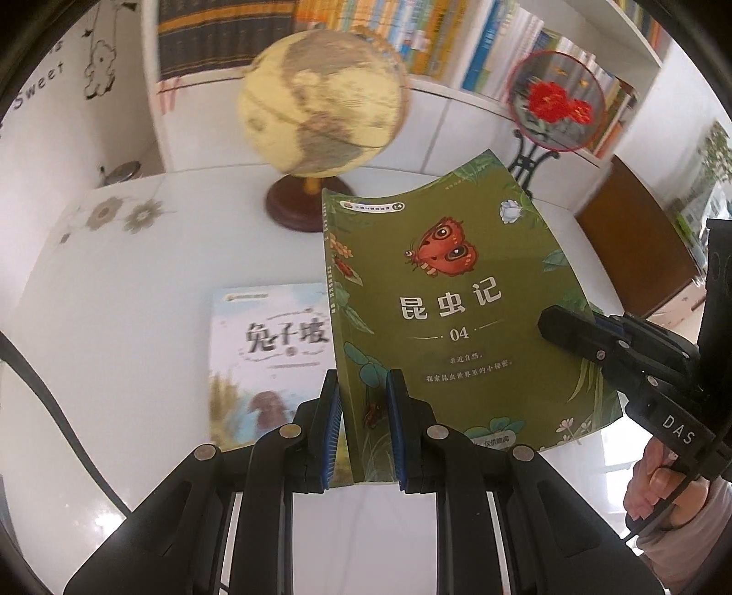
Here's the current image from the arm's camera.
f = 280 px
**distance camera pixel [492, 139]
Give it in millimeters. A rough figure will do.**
443 mm

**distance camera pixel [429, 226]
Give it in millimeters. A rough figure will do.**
196 mm

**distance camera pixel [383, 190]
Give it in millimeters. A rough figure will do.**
456 mm

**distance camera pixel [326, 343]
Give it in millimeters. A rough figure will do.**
297 mm

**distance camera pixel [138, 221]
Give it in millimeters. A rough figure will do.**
332 mm

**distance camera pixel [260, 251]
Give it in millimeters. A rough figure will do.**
343 mm

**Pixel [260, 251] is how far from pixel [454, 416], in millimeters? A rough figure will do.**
306 mm

